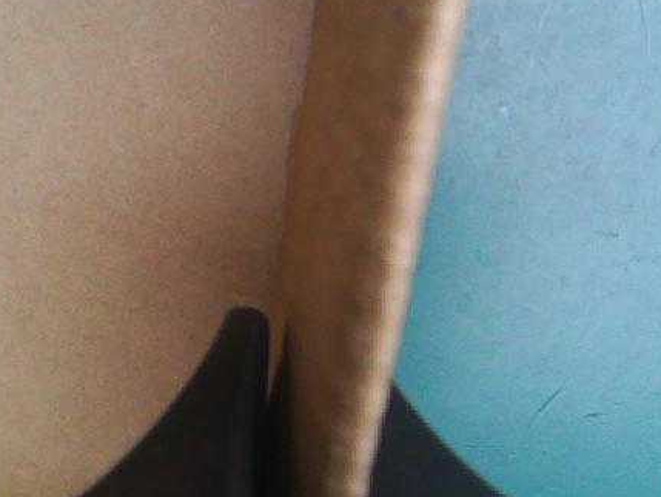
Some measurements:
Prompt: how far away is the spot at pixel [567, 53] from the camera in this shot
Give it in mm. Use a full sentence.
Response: The distance between the lens and the spot at pixel [567, 53] is 207 mm.

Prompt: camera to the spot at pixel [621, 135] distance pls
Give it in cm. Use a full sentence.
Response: The estimated depth of the spot at pixel [621, 135] from the camera is 21.3 cm.

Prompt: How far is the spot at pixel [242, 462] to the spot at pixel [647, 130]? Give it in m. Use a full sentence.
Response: The spot at pixel [242, 462] and the spot at pixel [647, 130] sit about 0.171 m from each other.

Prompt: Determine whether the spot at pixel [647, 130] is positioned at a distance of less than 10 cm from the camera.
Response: no

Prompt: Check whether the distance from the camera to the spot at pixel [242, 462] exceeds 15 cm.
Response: no

